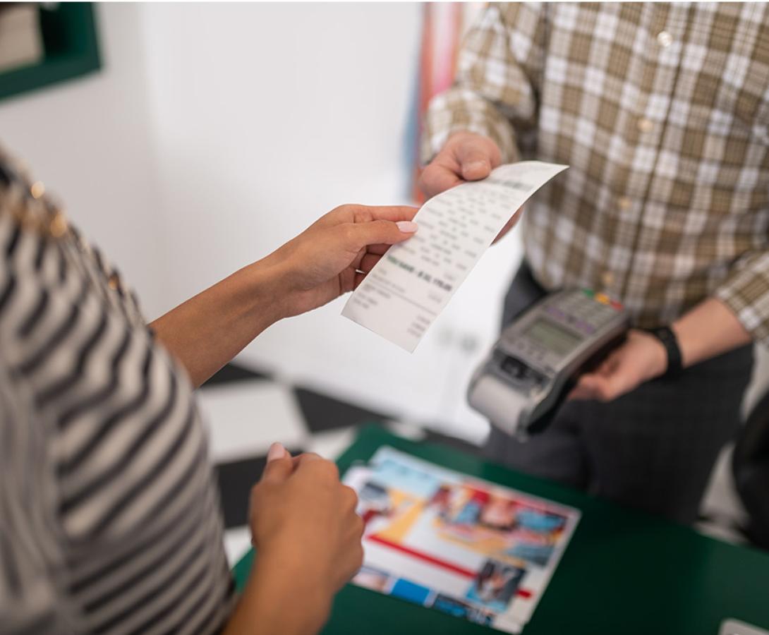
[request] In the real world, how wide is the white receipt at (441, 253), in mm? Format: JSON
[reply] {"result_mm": 74}
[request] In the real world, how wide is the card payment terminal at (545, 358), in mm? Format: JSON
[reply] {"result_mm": 99}
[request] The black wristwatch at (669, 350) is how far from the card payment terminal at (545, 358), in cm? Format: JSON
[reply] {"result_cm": 18.2}
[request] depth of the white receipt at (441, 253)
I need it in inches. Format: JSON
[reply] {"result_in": 43.7}
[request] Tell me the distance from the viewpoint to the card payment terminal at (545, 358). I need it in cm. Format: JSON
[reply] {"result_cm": 127.7}
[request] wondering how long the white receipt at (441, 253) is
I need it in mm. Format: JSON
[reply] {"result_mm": 226}
